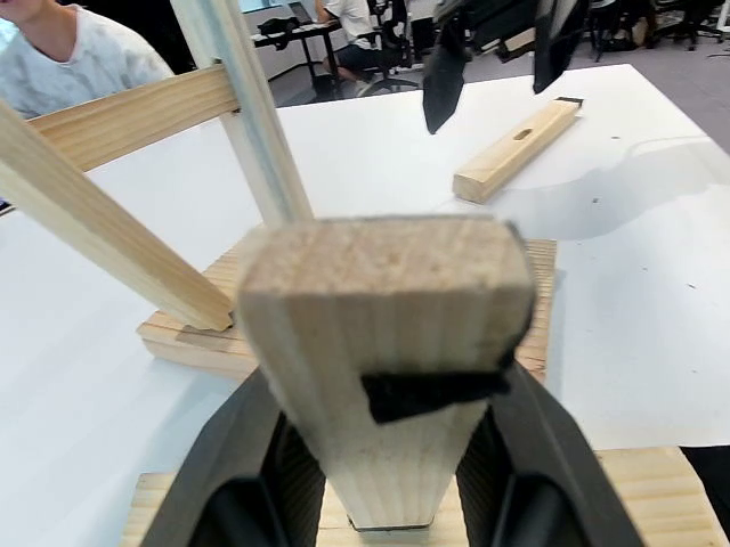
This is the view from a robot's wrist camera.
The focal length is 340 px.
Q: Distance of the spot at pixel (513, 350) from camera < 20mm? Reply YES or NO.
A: NO.
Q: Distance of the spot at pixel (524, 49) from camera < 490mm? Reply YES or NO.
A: YES.
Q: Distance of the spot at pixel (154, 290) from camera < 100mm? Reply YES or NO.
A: NO.
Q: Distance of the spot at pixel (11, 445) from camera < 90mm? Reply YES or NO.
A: NO.
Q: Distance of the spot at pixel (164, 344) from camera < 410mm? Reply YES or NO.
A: YES.
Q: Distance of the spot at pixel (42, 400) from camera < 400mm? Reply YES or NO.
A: YES.
